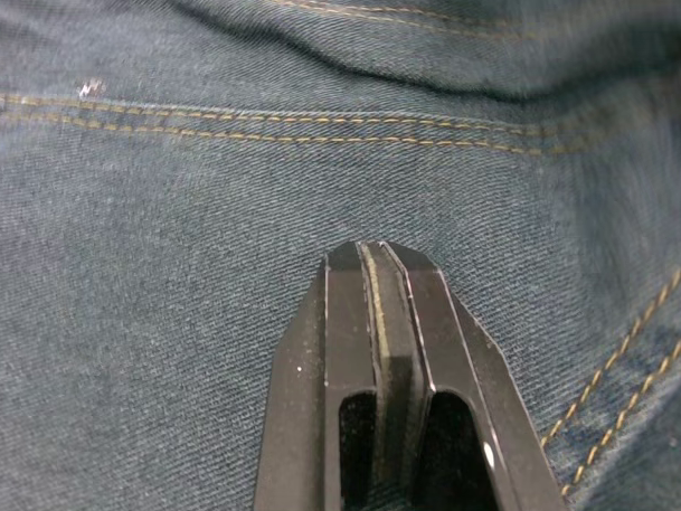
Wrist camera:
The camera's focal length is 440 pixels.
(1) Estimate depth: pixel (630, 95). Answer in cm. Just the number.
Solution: 10.1
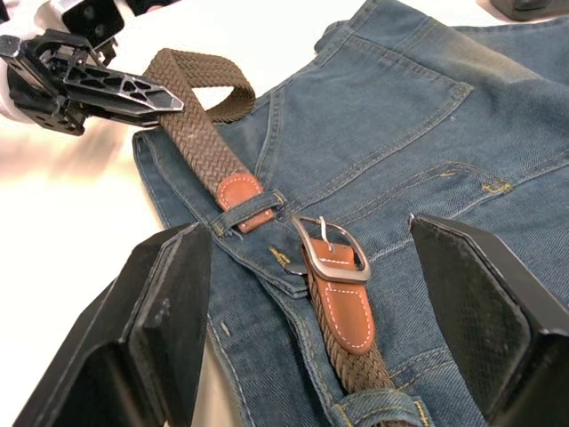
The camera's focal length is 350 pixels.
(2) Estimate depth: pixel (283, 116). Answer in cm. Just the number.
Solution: 31.6
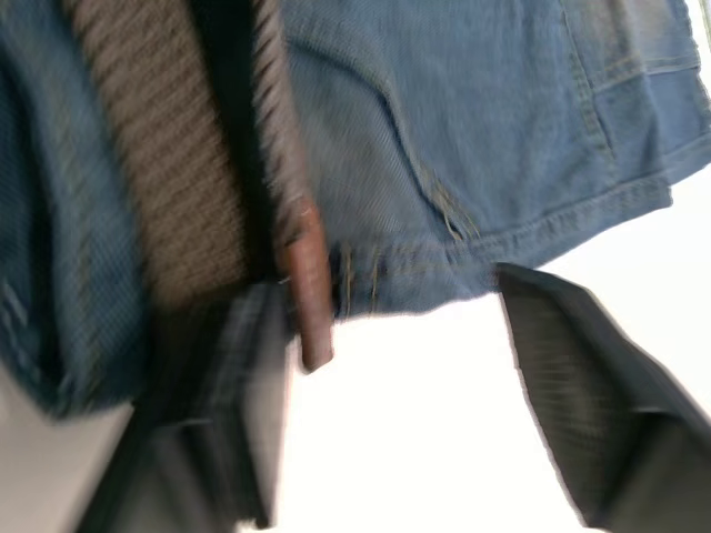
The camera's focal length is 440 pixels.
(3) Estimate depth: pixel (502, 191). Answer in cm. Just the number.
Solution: 17.9
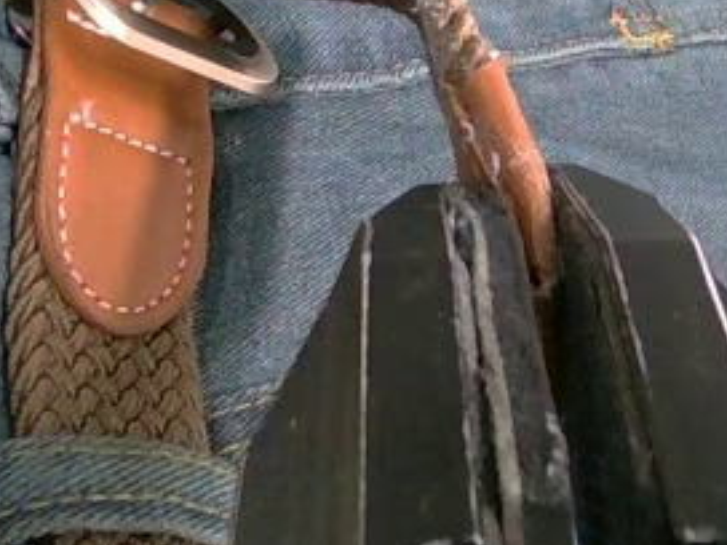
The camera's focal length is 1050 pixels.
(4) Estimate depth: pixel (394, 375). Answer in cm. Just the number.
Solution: 6.6
